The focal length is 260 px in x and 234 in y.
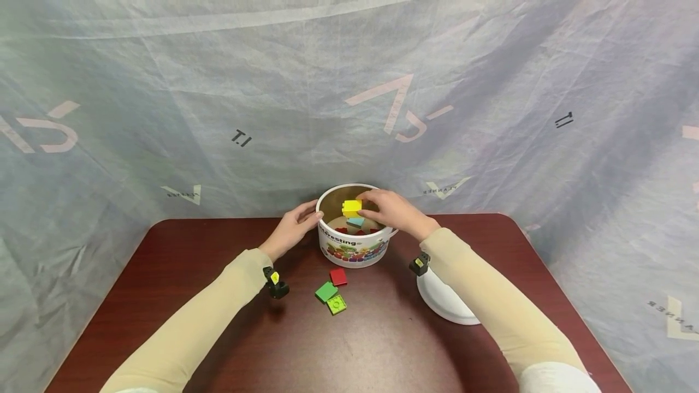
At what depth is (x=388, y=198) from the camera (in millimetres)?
492

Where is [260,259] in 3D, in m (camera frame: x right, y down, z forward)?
(-0.149, 0.120, 0.439)

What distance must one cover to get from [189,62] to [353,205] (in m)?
0.38

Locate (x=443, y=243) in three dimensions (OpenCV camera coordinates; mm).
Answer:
(153, 86, 417)

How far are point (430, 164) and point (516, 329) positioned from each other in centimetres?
39.7

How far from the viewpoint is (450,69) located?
0.40 metres

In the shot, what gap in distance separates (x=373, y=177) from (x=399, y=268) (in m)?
0.25

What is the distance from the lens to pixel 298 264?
0.61m

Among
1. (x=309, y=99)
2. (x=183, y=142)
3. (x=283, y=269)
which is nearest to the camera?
(x=309, y=99)

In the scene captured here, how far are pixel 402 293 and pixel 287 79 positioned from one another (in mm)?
516

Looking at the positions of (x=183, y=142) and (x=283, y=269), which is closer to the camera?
(x=183, y=142)

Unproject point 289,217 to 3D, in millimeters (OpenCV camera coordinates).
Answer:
(-119, 48, 518)

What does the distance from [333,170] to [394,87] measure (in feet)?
0.75

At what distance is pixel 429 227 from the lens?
0.45m

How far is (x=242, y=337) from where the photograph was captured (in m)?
0.49

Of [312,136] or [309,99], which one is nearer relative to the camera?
[309,99]

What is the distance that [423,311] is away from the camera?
545 mm

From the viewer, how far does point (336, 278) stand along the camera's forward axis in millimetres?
581

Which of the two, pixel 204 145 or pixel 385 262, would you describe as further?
pixel 385 262

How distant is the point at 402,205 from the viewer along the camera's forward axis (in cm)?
47.3

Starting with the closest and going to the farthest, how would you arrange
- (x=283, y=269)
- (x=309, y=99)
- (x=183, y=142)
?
(x=309, y=99)
(x=183, y=142)
(x=283, y=269)

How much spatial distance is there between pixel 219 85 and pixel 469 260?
0.47 meters

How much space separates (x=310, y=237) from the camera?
2.186 ft
